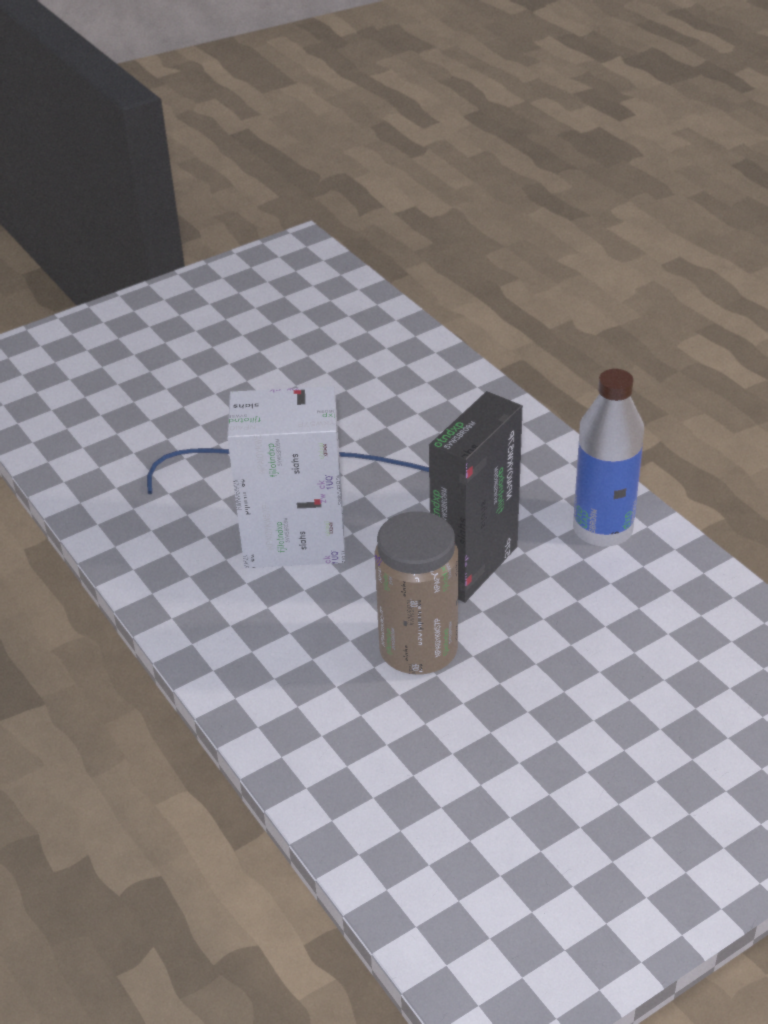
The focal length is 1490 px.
Depth to the spot at (x=270, y=508), please. [metres] 1.35 m.
What's the depth of the box at (x=287, y=476) in this frame in metres? 1.33 m.
Estimate, in the real 3D scene, the distance from the bottle at (x=608, y=463) to the spot at (x=595, y=835). [metres] 0.35 m.
Please tell me the depth of the jar at (x=417, y=592) as seen from the camera. [metres] 1.22 m.
For this image, is the bottle at (x=608, y=463) less than 0.7 m away from the camera? No.
Which is closest to the camera between the spot at (x=25, y=550) and the spot at (x=485, y=471)? The spot at (x=485, y=471).
How far back from the lens is the spot at (x=415, y=545) in metres? 1.22 m.
What's the depth of the spot at (x=595, y=835) in this frame in metres? 1.16 m.
